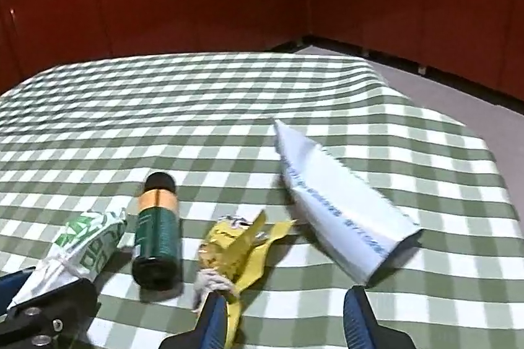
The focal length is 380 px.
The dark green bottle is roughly 21 mm across.
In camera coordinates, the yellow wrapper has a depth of 167 mm.
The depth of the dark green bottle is 163 mm.
